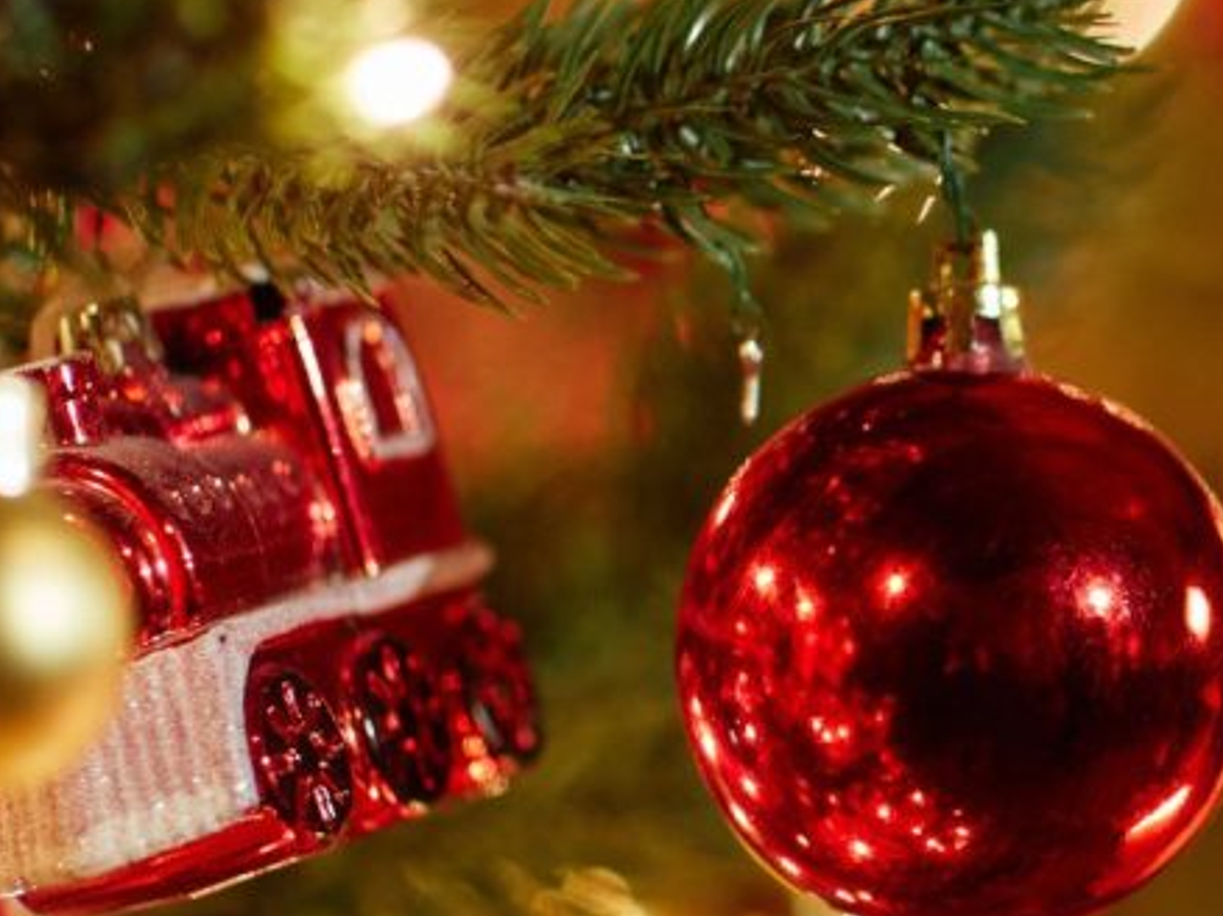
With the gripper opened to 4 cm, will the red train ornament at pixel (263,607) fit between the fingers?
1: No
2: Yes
1
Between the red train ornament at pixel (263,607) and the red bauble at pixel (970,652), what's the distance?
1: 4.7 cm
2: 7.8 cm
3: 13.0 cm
2
